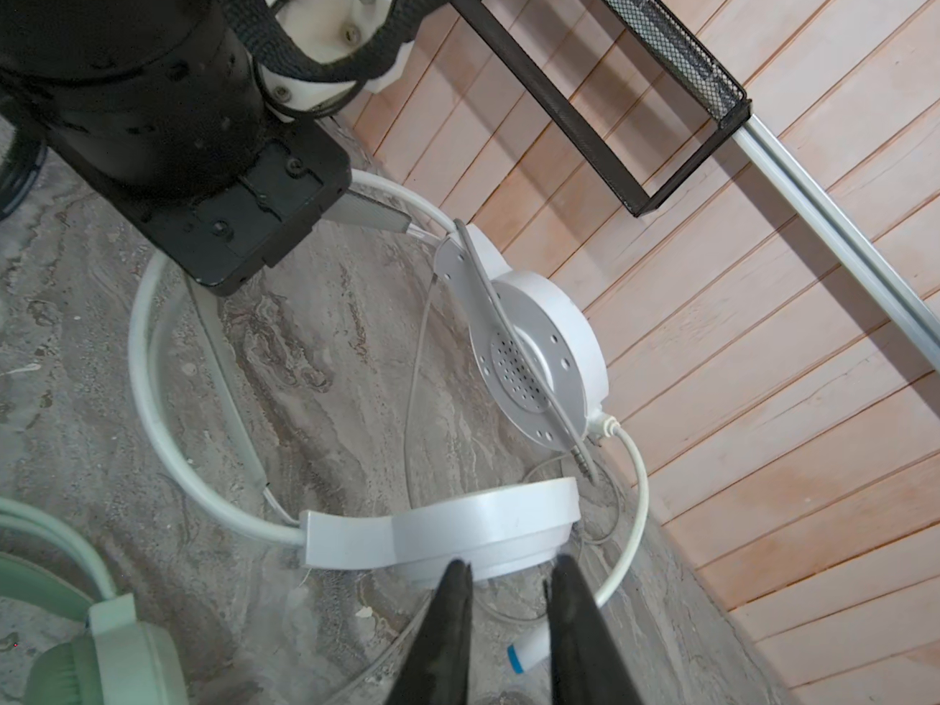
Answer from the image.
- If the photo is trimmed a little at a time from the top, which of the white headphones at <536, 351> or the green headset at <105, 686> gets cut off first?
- The white headphones
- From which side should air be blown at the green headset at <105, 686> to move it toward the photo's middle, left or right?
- Left
